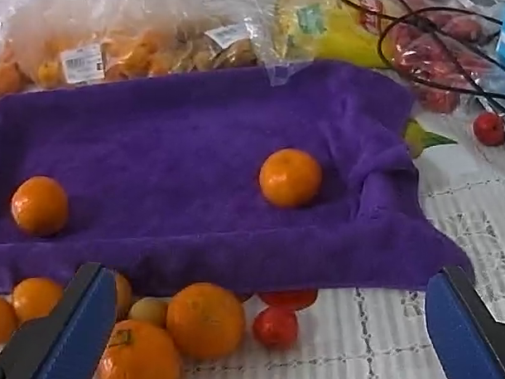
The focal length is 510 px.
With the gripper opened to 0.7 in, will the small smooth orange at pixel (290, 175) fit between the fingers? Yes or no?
No.
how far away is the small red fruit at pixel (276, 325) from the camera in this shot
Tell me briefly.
I'd estimate 10.0 in.
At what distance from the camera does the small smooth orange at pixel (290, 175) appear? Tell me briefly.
It's roughly 13.1 in from the lens.
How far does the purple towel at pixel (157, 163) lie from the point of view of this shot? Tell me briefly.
Estimated at 15.8 in.
